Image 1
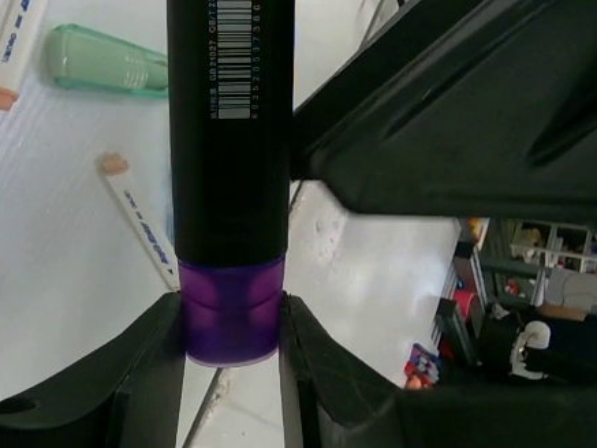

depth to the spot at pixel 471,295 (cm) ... 103
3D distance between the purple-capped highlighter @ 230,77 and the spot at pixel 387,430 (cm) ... 8
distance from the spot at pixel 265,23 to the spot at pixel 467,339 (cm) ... 106
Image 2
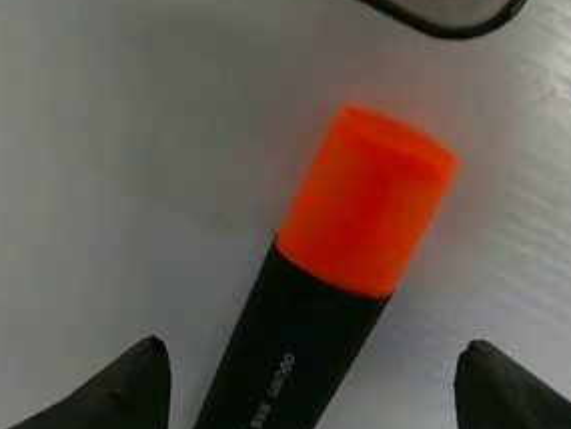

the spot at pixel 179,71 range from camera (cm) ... 17
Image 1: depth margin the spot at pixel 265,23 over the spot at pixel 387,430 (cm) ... 6
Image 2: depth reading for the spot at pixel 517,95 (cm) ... 16
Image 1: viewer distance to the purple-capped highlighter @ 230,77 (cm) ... 11
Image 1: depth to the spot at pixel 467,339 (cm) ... 108
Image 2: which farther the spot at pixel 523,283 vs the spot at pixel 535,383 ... spot at pixel 523,283
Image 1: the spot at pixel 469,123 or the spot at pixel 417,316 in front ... spot at pixel 469,123
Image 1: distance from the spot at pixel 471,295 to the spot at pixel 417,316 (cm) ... 28
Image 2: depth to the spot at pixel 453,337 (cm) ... 18
